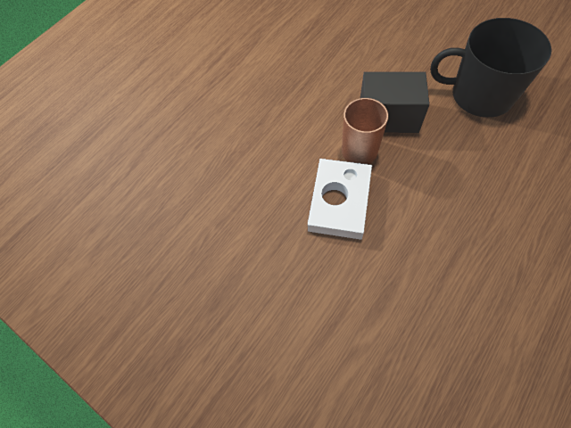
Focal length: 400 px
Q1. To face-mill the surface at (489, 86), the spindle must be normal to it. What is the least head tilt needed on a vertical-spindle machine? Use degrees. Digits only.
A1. 86

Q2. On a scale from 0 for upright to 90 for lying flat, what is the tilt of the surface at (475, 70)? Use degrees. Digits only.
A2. 4

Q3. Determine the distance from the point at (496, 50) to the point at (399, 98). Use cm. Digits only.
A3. 18

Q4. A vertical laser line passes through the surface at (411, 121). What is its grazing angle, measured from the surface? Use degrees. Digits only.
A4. 0

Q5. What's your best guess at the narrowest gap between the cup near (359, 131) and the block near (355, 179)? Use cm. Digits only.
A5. 1

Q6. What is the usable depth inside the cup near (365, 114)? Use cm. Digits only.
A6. 7

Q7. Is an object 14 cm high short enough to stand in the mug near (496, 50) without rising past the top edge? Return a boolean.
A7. false

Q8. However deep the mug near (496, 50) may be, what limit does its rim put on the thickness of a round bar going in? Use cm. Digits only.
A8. 10

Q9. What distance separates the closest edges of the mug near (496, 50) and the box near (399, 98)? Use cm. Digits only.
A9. 2

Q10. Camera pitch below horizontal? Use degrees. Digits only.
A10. 64

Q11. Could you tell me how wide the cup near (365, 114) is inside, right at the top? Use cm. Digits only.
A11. 5

